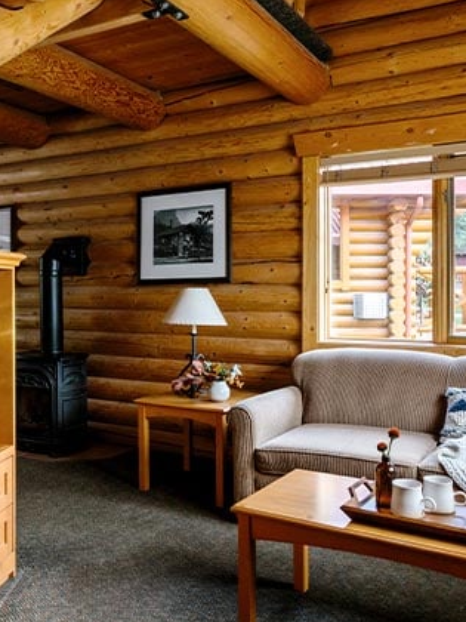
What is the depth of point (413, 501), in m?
2.020
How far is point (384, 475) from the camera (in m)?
2.090
